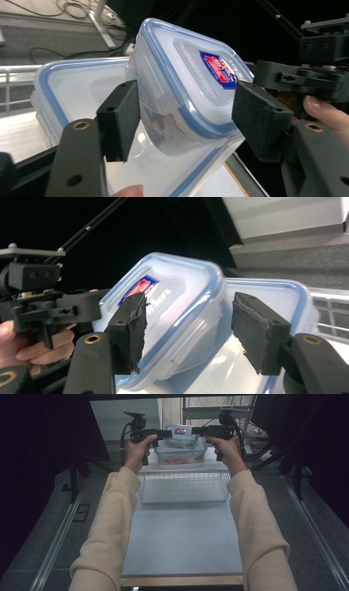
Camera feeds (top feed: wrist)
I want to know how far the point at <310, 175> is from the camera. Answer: approximately 53 millimeters
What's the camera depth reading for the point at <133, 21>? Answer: approximately 1812 millimeters
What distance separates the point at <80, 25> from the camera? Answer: approximately 1617 millimeters
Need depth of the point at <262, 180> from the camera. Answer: approximately 1515 millimeters
